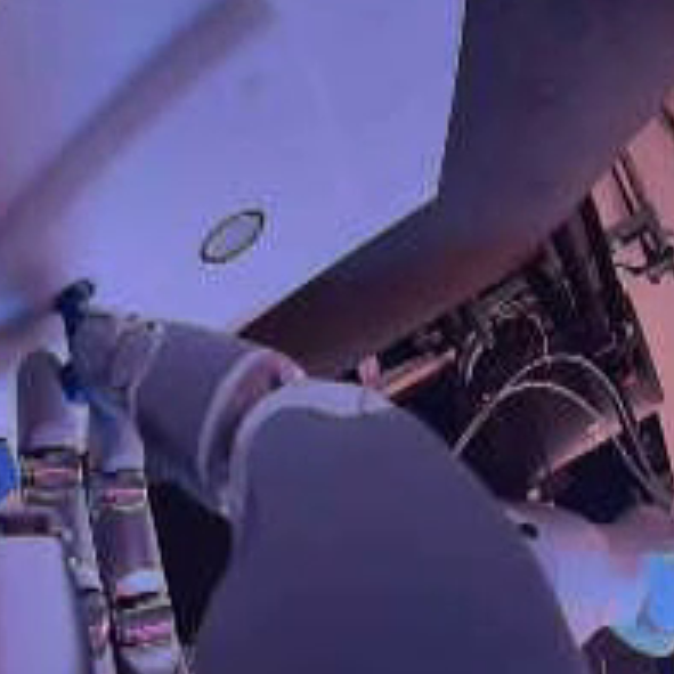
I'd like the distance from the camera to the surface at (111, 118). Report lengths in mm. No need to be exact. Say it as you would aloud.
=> Eighty-one millimetres.
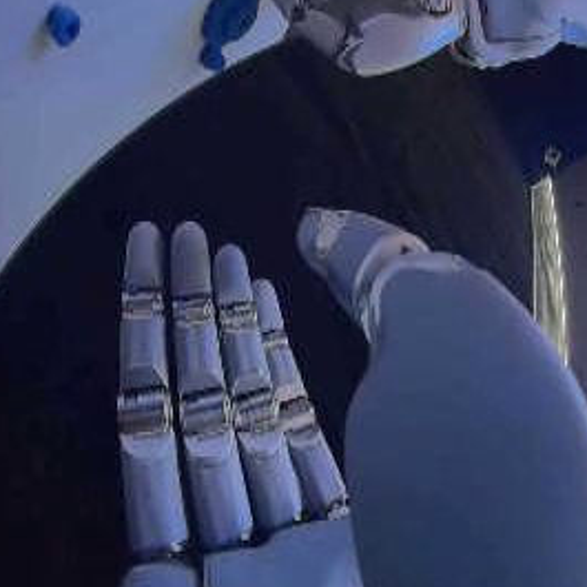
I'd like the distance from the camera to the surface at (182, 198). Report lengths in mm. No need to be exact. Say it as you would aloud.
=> Two hundred sixty-four millimetres.
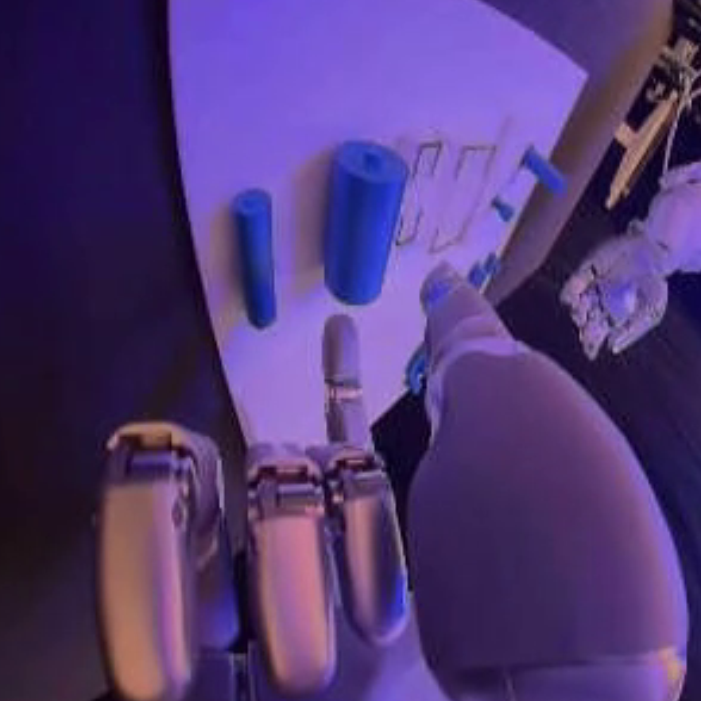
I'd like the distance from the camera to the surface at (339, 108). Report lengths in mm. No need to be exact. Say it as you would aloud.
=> One hundred twenty-six millimetres.
